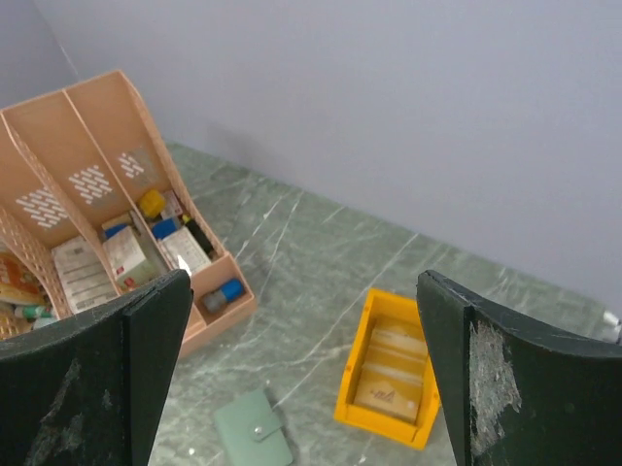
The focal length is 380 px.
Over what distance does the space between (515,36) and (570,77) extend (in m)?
0.073

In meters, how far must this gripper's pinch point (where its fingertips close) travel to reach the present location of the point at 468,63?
0.403

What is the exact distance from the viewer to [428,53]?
0.458m

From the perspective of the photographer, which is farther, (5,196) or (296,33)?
(5,196)

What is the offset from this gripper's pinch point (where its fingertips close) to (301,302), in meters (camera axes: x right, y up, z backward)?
(-0.024, -0.103, -0.485)

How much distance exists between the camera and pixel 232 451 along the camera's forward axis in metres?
0.505

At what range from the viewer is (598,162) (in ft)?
1.492

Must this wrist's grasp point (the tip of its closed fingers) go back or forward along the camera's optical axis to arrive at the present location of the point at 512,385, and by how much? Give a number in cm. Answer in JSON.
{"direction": "back", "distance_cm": 7.3}

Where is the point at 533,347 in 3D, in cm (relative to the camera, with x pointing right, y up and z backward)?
(3.9, -2.1, -6.9)

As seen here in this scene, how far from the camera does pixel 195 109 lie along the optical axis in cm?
76.0

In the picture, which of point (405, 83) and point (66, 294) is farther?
point (66, 294)

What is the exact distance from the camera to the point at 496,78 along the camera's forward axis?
1.443 ft

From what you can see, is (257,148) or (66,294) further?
(257,148)

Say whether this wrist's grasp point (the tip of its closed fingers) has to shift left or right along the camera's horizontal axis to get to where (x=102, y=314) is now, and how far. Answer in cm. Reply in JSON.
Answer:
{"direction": "left", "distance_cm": 5.5}

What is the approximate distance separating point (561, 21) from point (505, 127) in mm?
132

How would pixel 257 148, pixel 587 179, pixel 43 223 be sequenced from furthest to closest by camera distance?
pixel 257 148
pixel 43 223
pixel 587 179

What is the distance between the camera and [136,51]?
28.08 inches

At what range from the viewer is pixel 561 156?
0.472m

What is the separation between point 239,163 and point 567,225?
24.10 inches

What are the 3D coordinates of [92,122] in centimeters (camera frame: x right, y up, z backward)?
(-34.3, 16.4, -57.6)

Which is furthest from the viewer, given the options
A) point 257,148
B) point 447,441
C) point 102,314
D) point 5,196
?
point 257,148

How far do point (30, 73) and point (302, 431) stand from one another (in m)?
0.856

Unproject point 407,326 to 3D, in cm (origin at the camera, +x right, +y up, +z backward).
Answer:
(13.7, -14.8, -58.5)

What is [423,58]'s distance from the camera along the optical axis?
0.465 meters

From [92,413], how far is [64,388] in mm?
13

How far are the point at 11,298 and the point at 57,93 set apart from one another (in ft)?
1.029

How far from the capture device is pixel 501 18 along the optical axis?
1.288 ft
